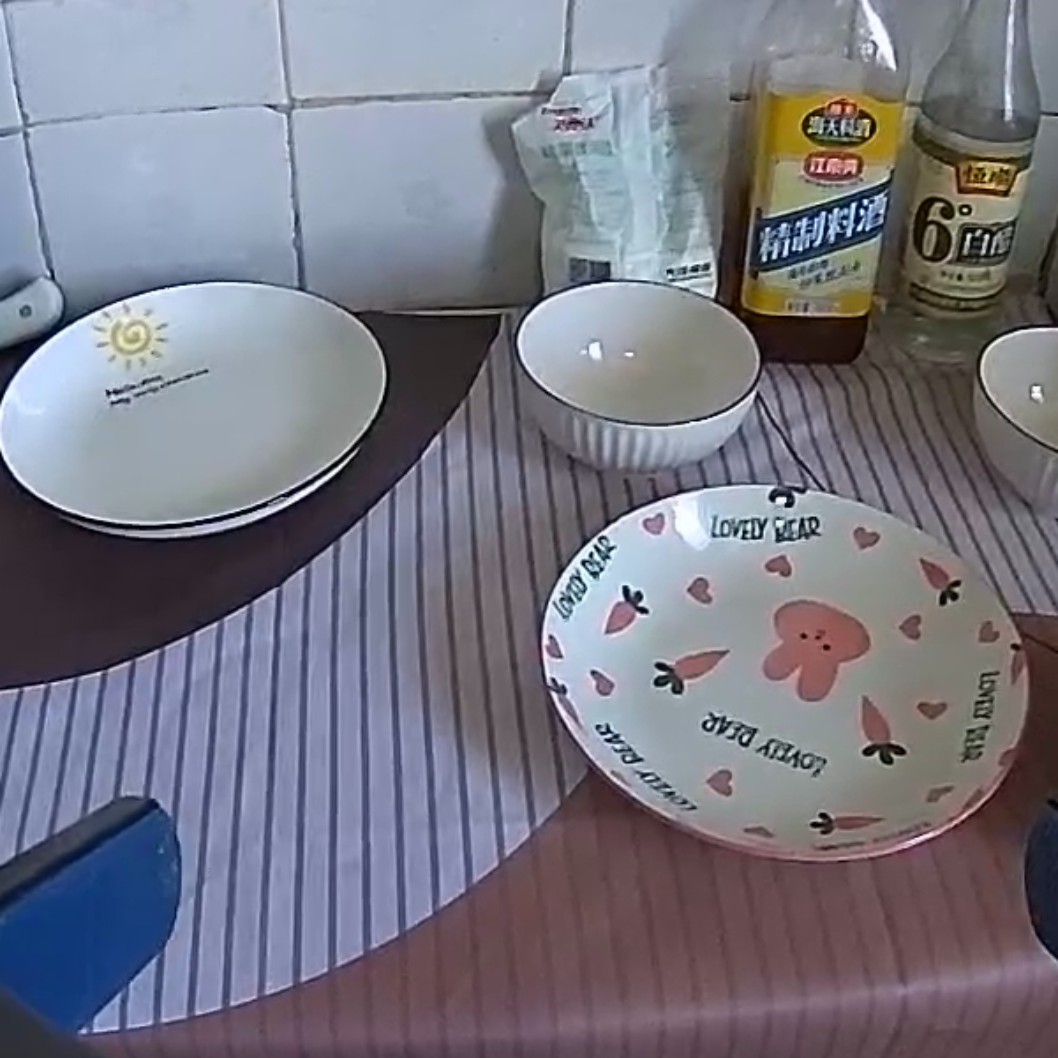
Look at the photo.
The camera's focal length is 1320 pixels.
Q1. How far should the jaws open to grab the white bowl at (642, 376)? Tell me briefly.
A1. Width-wise, the white bowl at (642, 376) comes in at 11.4 cm.

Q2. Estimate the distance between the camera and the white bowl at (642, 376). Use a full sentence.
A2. From the lens, the white bowl at (642, 376) is about 66.3 cm away.

